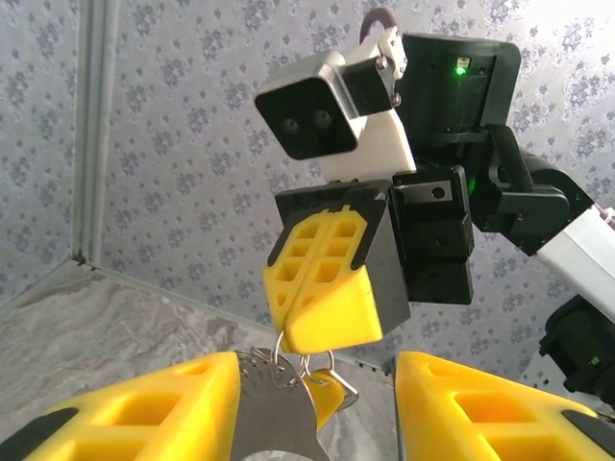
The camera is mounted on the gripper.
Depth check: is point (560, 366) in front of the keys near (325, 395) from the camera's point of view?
No

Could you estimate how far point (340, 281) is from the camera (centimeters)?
About 14.5 cm

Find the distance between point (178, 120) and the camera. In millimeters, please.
About 684 mm

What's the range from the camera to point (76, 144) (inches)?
About 27.2 in

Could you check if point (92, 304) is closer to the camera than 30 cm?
No

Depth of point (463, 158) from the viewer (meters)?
About 0.249 m

